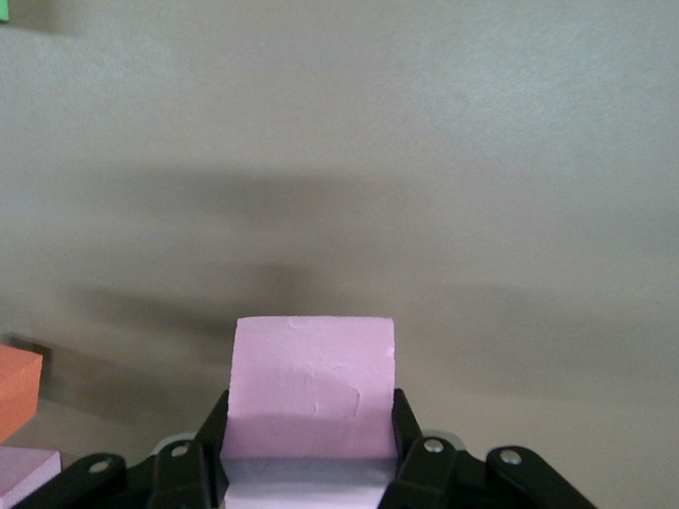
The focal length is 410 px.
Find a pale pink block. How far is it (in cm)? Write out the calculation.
Pixel: (312, 387)
Opposite edges: (230, 387), (393, 387)
Size in pixels = 393 - 230 = 163 px
Real size ≈ 5.5 cm
Depth = focal length · real size / size in pixels = 410 · 5.5 / 163 = 13.8 cm
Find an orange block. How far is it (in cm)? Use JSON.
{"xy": [19, 365], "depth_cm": 31.8}
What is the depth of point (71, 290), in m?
0.33
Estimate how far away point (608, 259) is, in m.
0.27
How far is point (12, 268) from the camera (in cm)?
32.8
